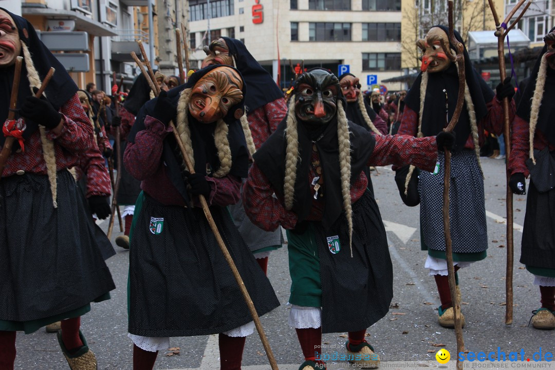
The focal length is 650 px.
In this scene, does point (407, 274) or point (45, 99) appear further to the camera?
point (407, 274)

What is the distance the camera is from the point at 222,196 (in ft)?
11.0

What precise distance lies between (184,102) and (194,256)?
2.59ft

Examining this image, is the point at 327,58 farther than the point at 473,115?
Yes

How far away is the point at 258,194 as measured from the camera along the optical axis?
3.53 m

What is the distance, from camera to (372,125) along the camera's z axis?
7.23 meters

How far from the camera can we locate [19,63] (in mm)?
3117

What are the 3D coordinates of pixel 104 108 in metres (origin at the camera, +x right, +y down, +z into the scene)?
(-2.65, -1.17, 10.00)

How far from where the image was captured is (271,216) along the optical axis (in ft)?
11.6

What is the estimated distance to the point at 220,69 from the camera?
3.40 metres

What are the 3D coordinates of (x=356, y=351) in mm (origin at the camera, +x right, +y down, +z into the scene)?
(489, 1024, 4035)

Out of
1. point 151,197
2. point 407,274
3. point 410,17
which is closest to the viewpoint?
point 151,197

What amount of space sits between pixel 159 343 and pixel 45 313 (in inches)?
23.2

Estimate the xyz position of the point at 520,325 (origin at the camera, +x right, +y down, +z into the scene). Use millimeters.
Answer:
(1787, 1034, 4820)

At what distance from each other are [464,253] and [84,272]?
269 cm

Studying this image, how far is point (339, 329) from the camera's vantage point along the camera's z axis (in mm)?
3543

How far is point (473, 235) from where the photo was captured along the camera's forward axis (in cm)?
473

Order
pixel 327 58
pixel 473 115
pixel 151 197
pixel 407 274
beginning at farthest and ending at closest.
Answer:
pixel 327 58, pixel 407 274, pixel 473 115, pixel 151 197

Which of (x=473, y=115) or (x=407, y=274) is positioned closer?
(x=473, y=115)

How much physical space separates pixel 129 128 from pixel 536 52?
13918mm

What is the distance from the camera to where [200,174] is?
324 cm

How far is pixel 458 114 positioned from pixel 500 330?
1945mm

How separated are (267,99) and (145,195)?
1849 mm
